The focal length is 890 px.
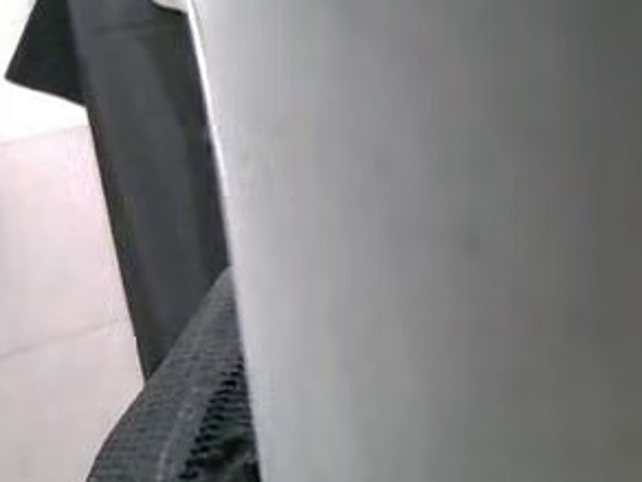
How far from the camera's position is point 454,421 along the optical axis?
5.6 centimetres

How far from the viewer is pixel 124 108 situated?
0.482 meters

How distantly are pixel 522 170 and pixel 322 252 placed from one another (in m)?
0.014

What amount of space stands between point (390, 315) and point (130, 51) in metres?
0.493

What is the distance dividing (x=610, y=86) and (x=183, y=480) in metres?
0.041

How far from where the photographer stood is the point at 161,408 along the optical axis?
2.80 inches

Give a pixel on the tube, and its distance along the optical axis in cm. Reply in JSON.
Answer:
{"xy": [592, 137], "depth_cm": 4.4}

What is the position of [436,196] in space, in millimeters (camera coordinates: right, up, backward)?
(6, 2, -48)

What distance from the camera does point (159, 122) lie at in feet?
1.525

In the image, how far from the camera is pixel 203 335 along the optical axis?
0.078m

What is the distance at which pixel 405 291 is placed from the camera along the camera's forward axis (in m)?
0.053

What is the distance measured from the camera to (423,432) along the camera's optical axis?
0.057 m

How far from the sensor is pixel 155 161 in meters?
0.443

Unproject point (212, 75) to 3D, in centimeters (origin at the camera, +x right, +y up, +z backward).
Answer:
(-0.7, 1.1, -5.9)
